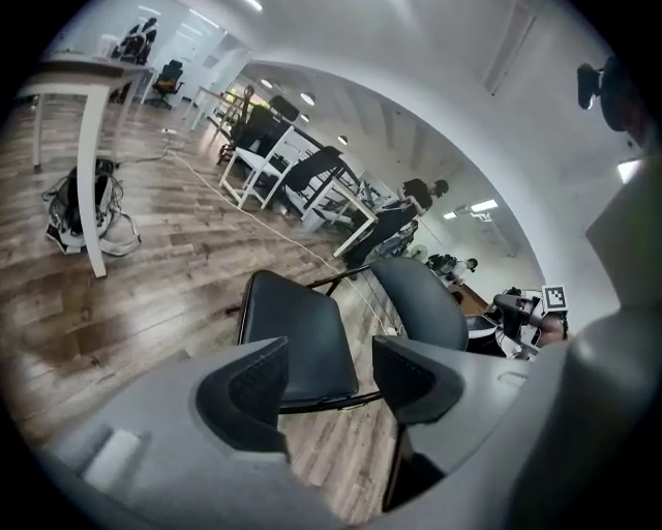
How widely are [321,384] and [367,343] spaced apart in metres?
1.11

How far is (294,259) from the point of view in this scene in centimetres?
143.0

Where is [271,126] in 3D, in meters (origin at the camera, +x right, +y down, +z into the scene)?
(-0.654, -1.520, 1.369)

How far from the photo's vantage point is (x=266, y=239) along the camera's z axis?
1326 millimetres

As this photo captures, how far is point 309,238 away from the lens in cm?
198.8

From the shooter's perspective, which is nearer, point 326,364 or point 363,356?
point 326,364

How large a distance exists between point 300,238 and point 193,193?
1.18 metres

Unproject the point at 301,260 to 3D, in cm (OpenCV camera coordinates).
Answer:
(-27.5, -1.1, 150.6)

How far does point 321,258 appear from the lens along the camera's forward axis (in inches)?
71.97

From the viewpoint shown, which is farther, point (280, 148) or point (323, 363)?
point (280, 148)

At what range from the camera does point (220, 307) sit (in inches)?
26.74

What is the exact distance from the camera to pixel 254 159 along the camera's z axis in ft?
4.18

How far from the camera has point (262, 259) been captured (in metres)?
1.13

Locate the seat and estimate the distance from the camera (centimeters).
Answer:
(295, 336), 42.0 centimeters

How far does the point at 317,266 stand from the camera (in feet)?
5.34

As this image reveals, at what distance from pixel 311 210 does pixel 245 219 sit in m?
0.97

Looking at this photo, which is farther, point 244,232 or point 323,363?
point 244,232

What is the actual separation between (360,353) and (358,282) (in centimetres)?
108.4
